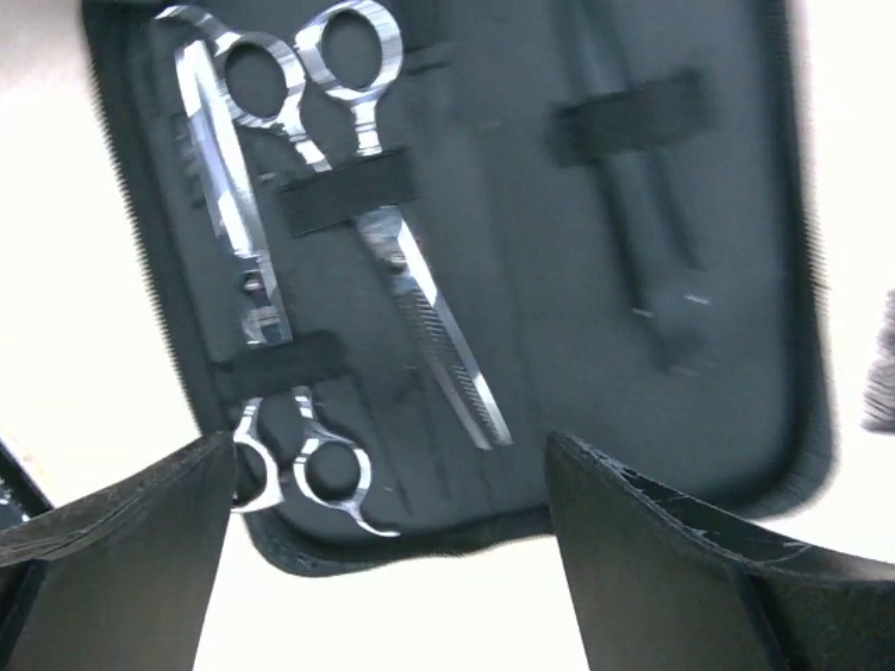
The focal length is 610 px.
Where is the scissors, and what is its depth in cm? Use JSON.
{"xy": [385, 231], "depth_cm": 19.1}
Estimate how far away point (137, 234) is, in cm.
19.0
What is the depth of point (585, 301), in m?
0.194
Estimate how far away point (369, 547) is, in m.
0.216
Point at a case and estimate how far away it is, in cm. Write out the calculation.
Pixel: (586, 167)
Opposite edges: (152, 295), (804, 214)
Span in pixels = sqrt((804 - 152)^2 + (295 - 214)^2) = 657 px
Real span: about 19.9 cm
Distance = focal length * real span / span in pixels = 610 * 19.9 / 657 = 18.5 cm
